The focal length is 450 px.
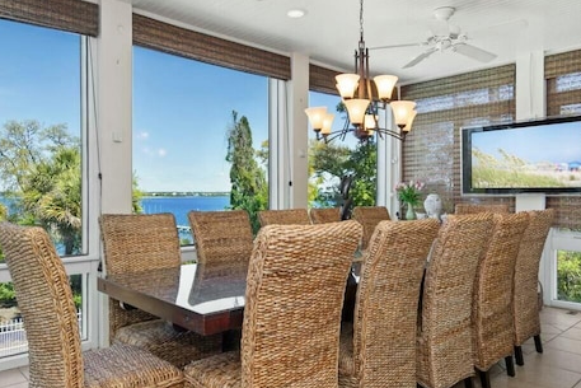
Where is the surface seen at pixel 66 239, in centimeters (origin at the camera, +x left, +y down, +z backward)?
(166, 34, -329)

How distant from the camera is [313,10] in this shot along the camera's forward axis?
141 inches

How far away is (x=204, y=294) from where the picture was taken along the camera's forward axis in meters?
1.96

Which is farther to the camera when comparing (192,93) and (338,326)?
(192,93)

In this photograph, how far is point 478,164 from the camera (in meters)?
5.29

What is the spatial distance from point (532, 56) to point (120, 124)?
414 cm

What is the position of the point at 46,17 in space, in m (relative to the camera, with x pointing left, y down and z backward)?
(1.68, -1.22, -3.01)

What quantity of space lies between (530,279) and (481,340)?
824 mm

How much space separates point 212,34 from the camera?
403 centimetres

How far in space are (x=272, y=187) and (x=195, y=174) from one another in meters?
0.91

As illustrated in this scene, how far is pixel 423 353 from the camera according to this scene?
2.30m

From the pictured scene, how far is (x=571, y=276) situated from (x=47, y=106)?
16.9 feet

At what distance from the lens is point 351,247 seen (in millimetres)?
1550

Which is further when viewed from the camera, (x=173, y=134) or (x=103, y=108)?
(x=173, y=134)

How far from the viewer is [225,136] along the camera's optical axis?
14.6 feet

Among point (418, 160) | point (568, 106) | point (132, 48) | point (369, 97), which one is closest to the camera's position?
point (369, 97)

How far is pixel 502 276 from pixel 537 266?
0.64 meters

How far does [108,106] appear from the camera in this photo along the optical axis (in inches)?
131

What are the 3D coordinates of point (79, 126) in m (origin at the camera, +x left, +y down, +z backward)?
(1.60, -0.51, -3.35)

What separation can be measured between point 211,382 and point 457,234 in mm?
1314

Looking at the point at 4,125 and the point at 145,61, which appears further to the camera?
the point at 145,61

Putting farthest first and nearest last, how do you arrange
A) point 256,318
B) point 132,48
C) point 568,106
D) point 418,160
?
1. point 418,160
2. point 568,106
3. point 132,48
4. point 256,318

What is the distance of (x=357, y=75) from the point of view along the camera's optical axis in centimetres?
290
